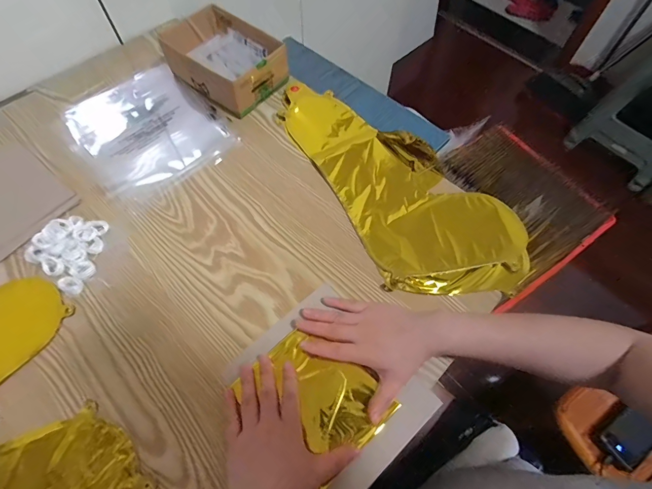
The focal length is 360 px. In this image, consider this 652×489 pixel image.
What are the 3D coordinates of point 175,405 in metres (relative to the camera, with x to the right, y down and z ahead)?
(-0.168, 0.179, 0.396)

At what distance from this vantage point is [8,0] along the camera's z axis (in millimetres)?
576

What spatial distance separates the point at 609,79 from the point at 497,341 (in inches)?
84.12

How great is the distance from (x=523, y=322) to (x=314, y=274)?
0.250 m

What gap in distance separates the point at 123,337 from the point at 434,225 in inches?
16.83

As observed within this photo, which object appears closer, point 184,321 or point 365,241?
point 184,321

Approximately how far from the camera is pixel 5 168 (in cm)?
55.2

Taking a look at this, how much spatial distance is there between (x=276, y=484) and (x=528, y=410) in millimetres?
664

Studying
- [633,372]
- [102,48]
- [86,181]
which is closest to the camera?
[633,372]

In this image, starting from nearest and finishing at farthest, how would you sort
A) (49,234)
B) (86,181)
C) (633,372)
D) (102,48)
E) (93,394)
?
(633,372) < (93,394) < (49,234) < (86,181) < (102,48)

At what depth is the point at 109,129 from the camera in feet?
1.923

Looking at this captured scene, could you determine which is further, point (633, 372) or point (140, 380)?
point (140, 380)

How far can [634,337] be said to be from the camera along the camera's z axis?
1.165 feet

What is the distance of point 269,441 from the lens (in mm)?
361

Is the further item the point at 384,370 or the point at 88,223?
the point at 88,223

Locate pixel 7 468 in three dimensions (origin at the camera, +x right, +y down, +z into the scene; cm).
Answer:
(-32.4, 22.8, 36.2)

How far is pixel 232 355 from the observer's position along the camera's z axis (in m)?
0.421

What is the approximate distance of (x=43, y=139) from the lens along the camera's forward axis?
0.582m

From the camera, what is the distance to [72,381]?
407mm

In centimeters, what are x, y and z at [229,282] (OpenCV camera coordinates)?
(-12.6, 4.9, 46.5)

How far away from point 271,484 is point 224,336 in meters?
0.166

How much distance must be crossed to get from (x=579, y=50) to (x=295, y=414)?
2.198 metres

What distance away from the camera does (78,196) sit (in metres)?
0.531
